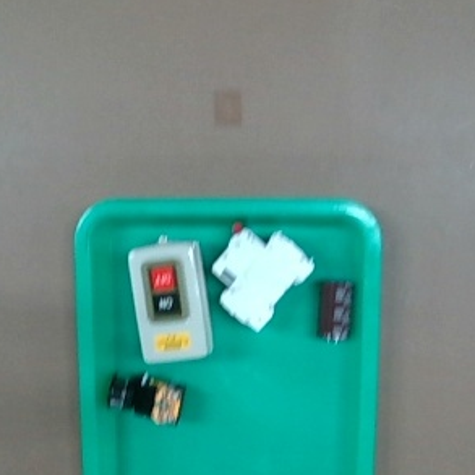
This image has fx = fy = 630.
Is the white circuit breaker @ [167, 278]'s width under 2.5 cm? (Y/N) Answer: N
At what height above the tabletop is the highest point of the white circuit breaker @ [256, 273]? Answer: Its top is 3.4 cm up.
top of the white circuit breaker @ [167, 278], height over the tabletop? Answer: It reaches 5.2 cm.
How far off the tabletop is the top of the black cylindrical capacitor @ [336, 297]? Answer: It reaches 2.7 cm.
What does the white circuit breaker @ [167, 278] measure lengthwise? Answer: My estimate is 10.3 cm.
